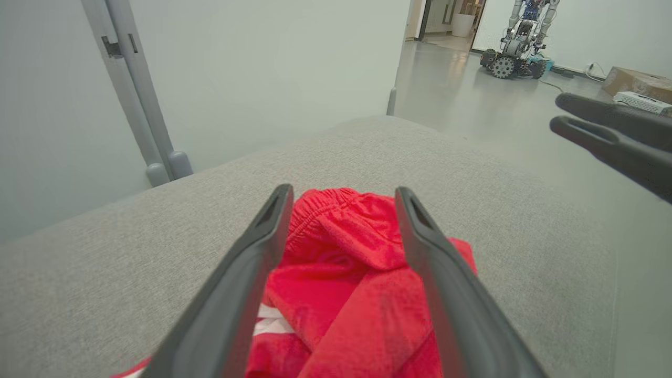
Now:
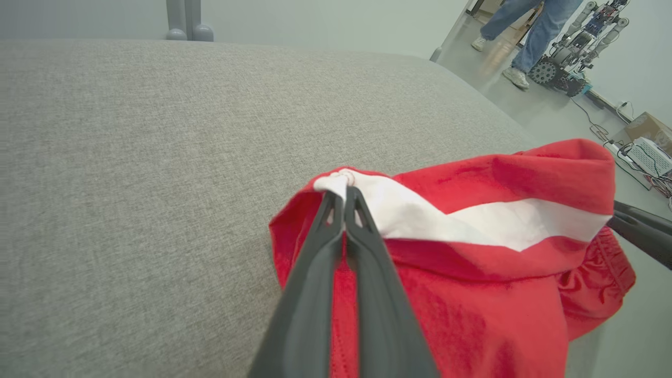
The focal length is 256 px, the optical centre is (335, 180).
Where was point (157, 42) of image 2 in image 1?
[129, 204]
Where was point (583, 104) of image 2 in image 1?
[552, 81]
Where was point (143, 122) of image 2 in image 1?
[121, 294]
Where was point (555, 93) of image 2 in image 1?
[522, 81]
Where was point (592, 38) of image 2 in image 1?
[533, 23]
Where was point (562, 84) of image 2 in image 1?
[524, 71]
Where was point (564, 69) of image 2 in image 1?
[520, 57]
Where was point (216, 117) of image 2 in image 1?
[180, 266]
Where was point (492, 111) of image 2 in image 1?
[443, 146]
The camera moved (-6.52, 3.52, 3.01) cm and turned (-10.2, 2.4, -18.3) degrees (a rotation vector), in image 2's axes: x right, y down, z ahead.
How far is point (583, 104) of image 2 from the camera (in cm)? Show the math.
In image 1: (552, 81)
Lens distortion: too large to triangulate
Depth ≈ 229.0 cm
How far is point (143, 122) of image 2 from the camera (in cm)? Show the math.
In image 1: (121, 294)
Lens distortion: too large to triangulate
Depth ≈ 16.0 cm
